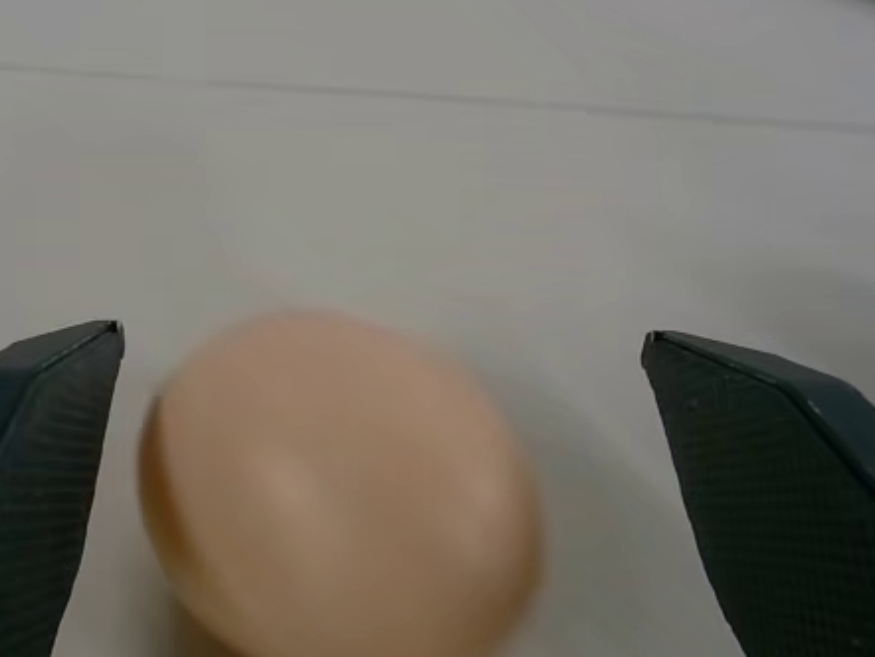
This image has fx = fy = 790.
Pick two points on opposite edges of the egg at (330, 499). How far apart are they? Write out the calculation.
Real span ≈ 5.0 cm
Edges: (153, 403), (525, 606)
Apparent span = √((525 - 153)² + (606 - 403)²) = 424 px
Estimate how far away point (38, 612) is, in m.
0.073
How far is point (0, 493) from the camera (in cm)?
6.5
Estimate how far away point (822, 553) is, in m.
0.067
